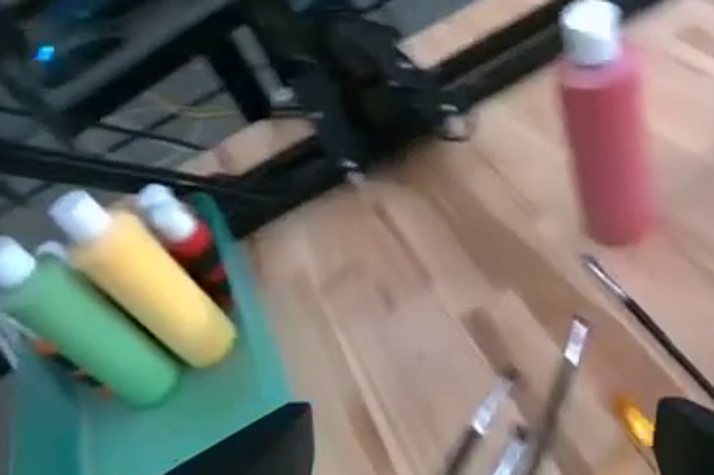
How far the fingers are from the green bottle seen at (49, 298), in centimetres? roughly 40.4 cm
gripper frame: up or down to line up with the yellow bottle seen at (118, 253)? down
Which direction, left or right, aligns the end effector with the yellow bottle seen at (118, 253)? left
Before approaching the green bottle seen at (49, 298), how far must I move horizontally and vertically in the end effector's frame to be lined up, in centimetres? 26.8 cm left, then 7.9 cm down
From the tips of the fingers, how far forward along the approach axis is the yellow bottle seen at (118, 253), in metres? roughly 0.305 m
